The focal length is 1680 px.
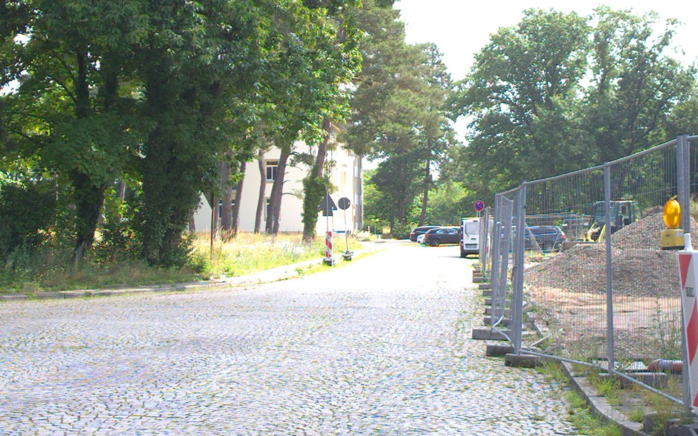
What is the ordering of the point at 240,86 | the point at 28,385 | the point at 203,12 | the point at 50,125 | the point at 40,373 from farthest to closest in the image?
the point at 50,125 > the point at 240,86 > the point at 203,12 > the point at 40,373 > the point at 28,385

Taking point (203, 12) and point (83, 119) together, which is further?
point (83, 119)

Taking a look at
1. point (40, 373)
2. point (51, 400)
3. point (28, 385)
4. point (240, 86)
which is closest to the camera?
point (51, 400)

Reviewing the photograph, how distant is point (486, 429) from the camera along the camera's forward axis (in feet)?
43.3

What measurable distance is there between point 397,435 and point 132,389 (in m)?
3.76

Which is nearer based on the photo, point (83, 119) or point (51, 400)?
point (51, 400)

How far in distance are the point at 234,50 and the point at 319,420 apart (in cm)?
3095

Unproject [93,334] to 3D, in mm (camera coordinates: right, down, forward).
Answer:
(-3613, 1631, 23807)

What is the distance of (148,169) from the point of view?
4955cm

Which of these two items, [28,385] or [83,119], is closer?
[28,385]

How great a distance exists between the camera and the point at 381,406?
1476 cm

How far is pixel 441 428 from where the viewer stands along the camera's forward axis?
13214 millimetres

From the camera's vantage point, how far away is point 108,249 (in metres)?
47.6

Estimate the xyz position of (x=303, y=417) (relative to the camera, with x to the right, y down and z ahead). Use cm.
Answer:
(-37, 162, 1374)

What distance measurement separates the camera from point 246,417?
13739 mm

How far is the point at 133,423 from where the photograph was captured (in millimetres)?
13234

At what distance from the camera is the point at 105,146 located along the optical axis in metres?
43.2

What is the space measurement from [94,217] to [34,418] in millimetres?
32108

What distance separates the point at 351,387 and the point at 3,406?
11.7 ft

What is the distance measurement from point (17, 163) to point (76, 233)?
6411 mm

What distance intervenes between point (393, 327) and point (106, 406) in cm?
1242

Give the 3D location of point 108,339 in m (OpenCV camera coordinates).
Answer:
(-3.25, 1.64, 22.68)

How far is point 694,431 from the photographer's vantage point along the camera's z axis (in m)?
11.2
